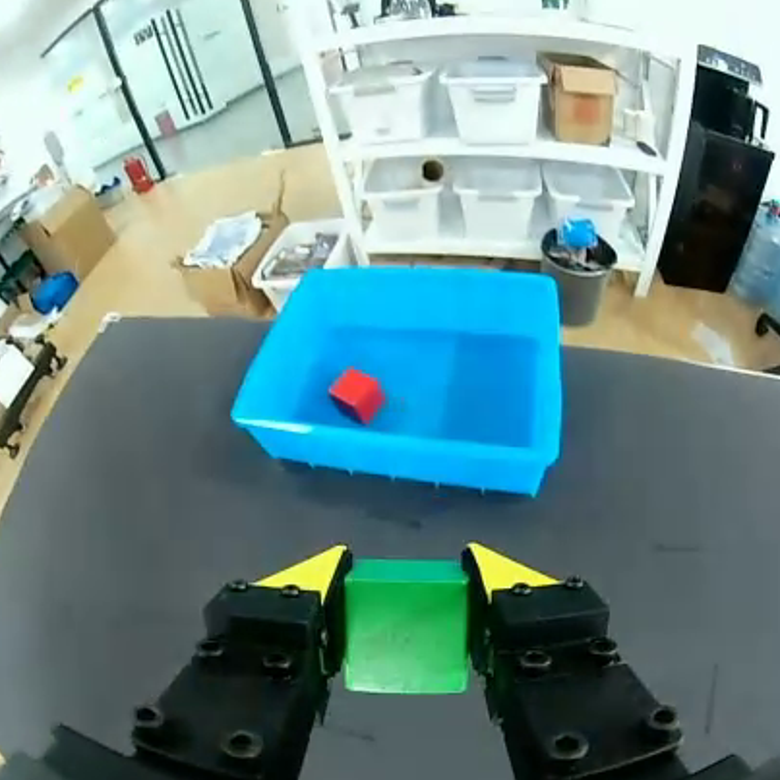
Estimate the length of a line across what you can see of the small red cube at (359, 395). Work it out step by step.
Real span ≈ 4.0 cm
Edges: (341, 376), (376, 412)
Apparent span = √((376 - 341)² + (412 - 376)²) = 50 px
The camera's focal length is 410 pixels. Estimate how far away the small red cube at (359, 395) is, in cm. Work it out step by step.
Depth = focal length × real span / apparent span = 410 × 4.0 / 50 = 32.8 cm
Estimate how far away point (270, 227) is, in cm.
149.9
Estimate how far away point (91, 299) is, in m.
1.923
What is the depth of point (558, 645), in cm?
7.6
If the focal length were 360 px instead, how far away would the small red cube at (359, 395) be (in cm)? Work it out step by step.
Depth = focal length × real span / apparent span = 360 × 4.0 / 50 = 28.8 cm
